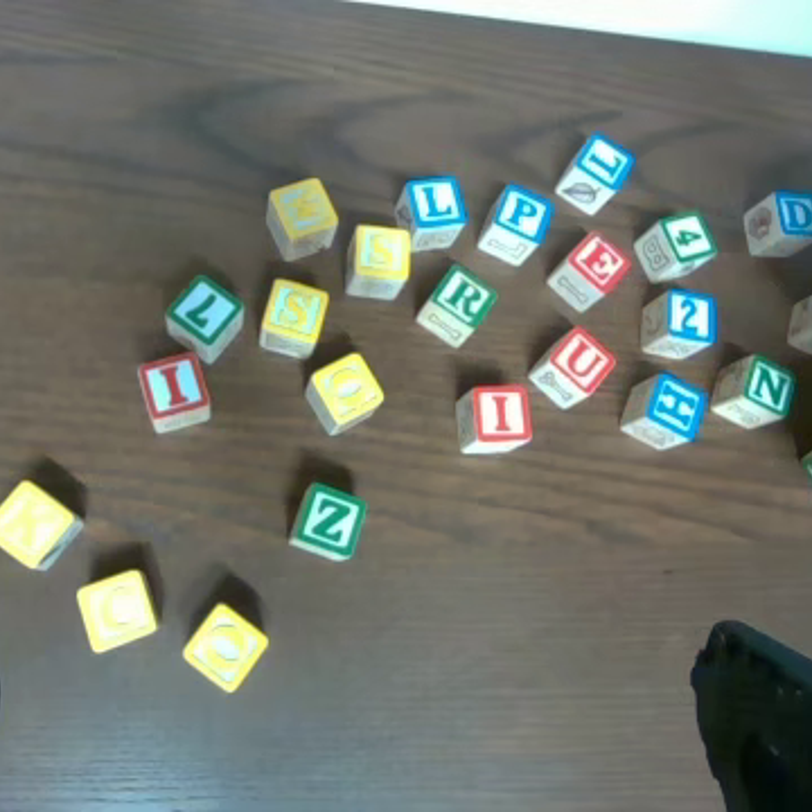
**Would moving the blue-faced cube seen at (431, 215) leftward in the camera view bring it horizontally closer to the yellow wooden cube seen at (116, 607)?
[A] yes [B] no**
A

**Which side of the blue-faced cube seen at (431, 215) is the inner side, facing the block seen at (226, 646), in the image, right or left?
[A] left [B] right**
A

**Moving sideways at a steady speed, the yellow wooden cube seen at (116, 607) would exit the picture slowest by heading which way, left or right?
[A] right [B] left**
A

